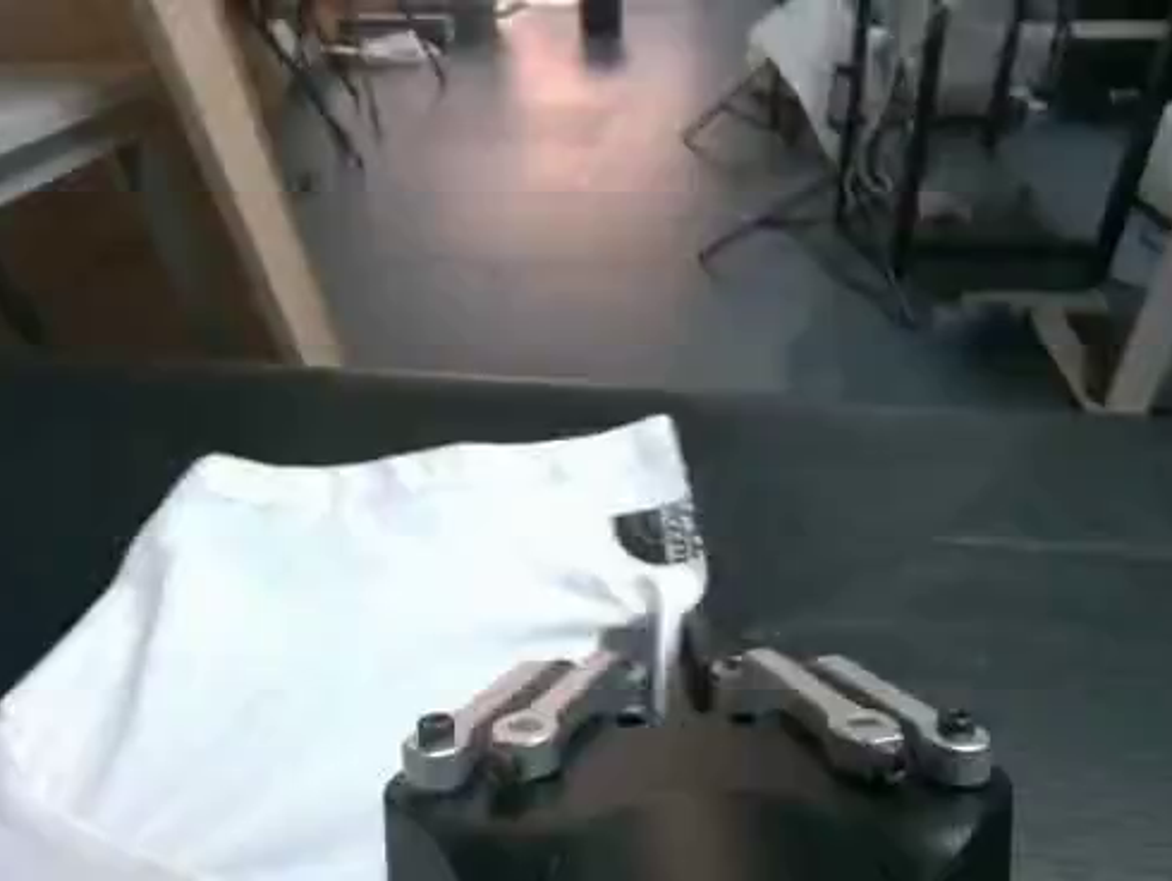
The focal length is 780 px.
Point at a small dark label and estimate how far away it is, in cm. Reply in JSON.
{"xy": [656, 532], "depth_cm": 23.4}
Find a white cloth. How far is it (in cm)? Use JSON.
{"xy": [326, 597], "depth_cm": 22.3}
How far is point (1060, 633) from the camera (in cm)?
20.5
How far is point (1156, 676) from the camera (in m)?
0.19
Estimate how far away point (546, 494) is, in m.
0.25
